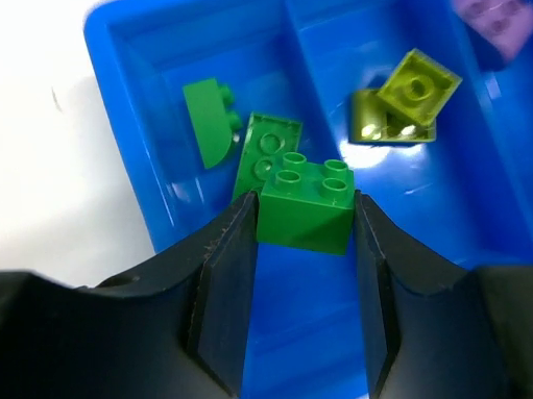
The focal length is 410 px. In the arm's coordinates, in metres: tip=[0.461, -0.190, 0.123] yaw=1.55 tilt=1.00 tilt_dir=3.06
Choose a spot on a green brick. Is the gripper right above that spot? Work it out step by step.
Green brick: at (307, 198)
Going straight down, the gripper lands at: (305, 202)
Error right in the picture ≈ 0.000 m
Error up in the picture ≈ 0.002 m
Picture right, in the arm's axes = (cos(yaw), sin(yaw)) = (cos(1.55), sin(1.55)) = (0.021, 1.000)
Picture up, in the arm's axes = (-sin(yaw), cos(yaw)) = (-1.000, 0.021)
Move = error right × picture right + error up × picture up = 0.000 × (0.021, 1.000) + 0.002 × (-1.000, 0.021) = (-0.002, 0.000) m
Target = tip + move = (0.461, -0.190) + (-0.002, 0.000) = (0.459, -0.190) m
Distance to move = √((-0.002)² + 0.000²) = 0.002 m
Lined up (within 0.02 m)? 0.002 < 0.02, so yes
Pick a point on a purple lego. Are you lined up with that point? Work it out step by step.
Purple lego: at (492, 7)
Going straight down, the gripper lands at: (305, 202)
Error right in the picture ≈ 0.113 m
Error up in the picture ≈ 0.112 m
Picture right, in the arm's axes = (cos(yaw), sin(yaw)) = (cos(1.55), sin(1.55)) = (0.021, 1.000)
Picture up, in the arm's axes = (-sin(yaw), cos(yaw)) = (-1.000, 0.021)
Move = error right × picture right + error up × picture up = 0.113 × (0.021, 1.000) + 0.112 × (-1.000, 0.021) = (-0.110, 0.115) m
Target = tip + move = (0.461, -0.190) + (-0.110, 0.115) = (0.351, -0.075) m
Distance to move = √((-0.110)² + 0.115²) = 0.159 m
Lined up (within 0.02 m)? 0.159 ≥ 0.02, so no
